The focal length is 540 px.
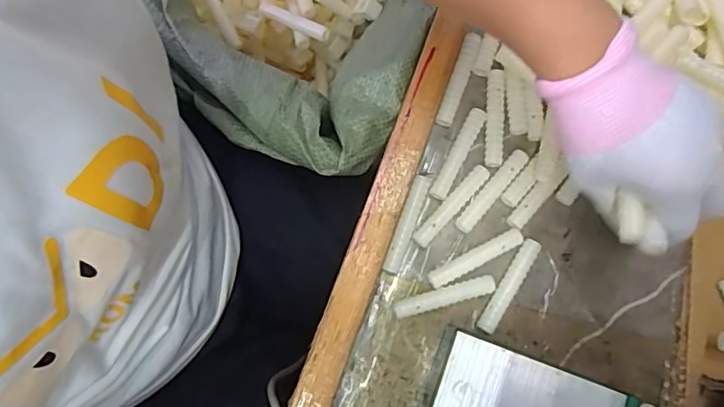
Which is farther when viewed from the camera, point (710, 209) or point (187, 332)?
point (187, 332)

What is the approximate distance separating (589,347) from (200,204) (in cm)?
31.8

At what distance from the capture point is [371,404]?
1.324 ft

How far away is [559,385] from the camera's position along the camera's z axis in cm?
36.1

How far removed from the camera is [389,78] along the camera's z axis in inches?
17.68

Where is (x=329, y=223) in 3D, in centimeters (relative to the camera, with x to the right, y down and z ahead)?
(-3.0, 1.8, 48.9)

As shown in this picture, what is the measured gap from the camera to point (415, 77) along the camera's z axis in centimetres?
42.7

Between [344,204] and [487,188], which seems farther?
[344,204]

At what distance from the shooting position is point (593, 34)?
11.16 inches

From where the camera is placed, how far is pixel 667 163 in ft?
0.935

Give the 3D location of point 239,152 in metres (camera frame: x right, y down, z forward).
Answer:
(-0.112, -0.047, 0.494)

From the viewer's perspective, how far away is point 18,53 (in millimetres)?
200

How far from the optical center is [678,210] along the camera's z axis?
29.8 centimetres

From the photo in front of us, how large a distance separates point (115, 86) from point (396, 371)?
27.7 cm

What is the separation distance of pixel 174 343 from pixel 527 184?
302 millimetres

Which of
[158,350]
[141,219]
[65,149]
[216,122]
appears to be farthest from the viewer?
[216,122]

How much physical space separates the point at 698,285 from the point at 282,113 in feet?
1.161

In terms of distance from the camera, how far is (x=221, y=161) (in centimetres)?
49.1

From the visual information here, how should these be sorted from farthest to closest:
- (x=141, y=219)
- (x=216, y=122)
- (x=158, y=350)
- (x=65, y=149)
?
1. (x=216, y=122)
2. (x=158, y=350)
3. (x=141, y=219)
4. (x=65, y=149)

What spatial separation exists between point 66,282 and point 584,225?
365 mm

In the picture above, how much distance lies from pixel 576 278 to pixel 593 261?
0.020 meters

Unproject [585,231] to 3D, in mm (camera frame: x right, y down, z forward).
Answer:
(179, 22, 432)

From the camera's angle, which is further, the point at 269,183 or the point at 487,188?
the point at 269,183
